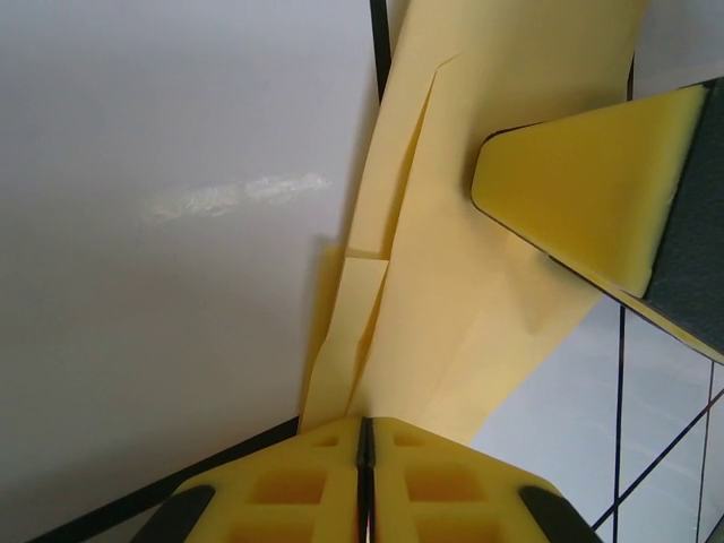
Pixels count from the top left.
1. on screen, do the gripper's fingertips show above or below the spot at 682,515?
above
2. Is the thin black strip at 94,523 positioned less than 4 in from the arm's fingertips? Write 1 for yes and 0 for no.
1
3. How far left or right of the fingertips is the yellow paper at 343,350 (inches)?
left 0.2
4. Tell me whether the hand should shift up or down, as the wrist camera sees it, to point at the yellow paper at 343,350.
up
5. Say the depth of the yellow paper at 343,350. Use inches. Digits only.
3.5
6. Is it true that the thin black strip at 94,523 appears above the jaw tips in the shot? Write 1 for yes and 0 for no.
0
